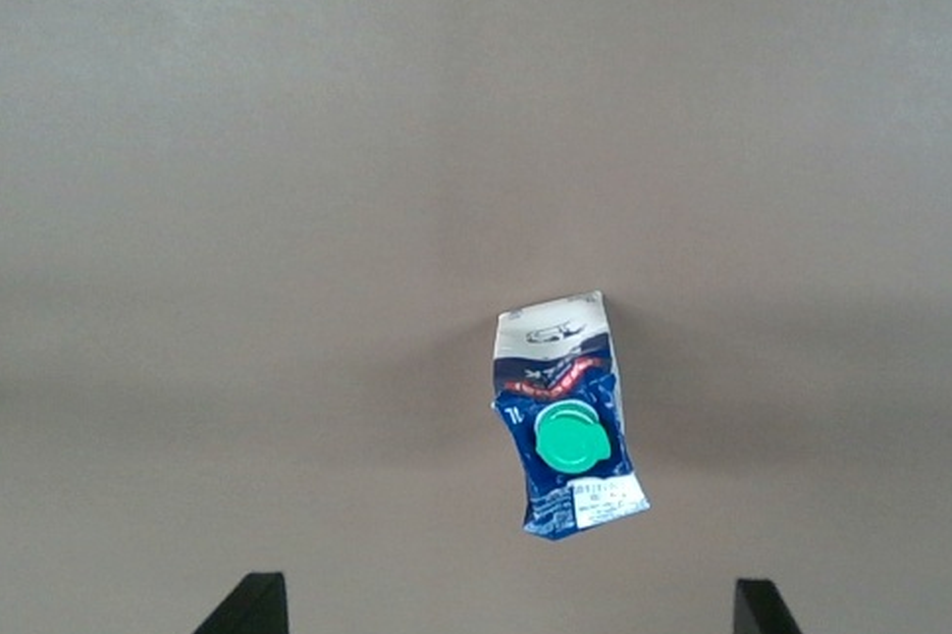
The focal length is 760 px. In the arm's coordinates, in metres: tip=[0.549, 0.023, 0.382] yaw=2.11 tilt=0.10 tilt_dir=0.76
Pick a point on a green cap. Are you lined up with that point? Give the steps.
Green cap: pixel (574, 444)
Spot straight below the gripper: (535, 290)
Offset right in the picture: about 0.019 m
Offset up in the picture: about -0.039 m
Picture right, in the arm's axes = (cos(yaw), sin(yaw)) = (cos(2.11), sin(2.11)) = (-0.513, 0.858)
Picture up, in the arm's axes = (-sin(yaw), cos(yaw)) = (-0.858, -0.513)
Move = offset right * picture right + offset up * picture up = 0.019 * (-0.513, 0.858) + (-0.039) * (-0.858, -0.513) = (0.024, 0.036) m
New position = tip + move = (0.549, 0.023) + (0.024, 0.036) = (0.573, 0.059) m
Length of the move = sqrt(0.024^2 + 0.036^2) = 0.043 m
Lined up (within 0.02 m)? 0.043 >= 0.02, so no
